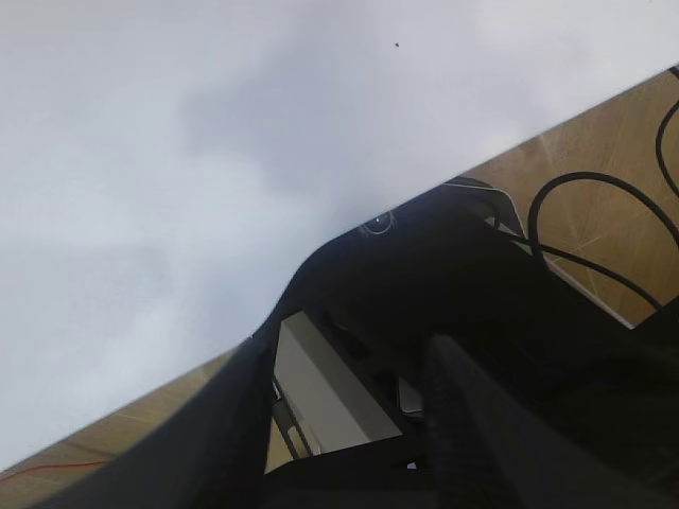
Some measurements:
[INFO] nearer item, the wooden floor at 604,169 vs pixel 495,27: pixel 495,27
[INFO] pixel 450,321 depth: 55.2 centimetres
[INFO] camera distance pixel 573,198 minus pixel 560,65: 76.6 centimetres
[INFO] farther object (pixel 17,305 | pixel 538,151): pixel 538,151
[INFO] distance camera to pixel 168,256: 22.4 centimetres
[INFO] the wooden floor at 604,169–pixel 168,256 distance: 103.0 centimetres
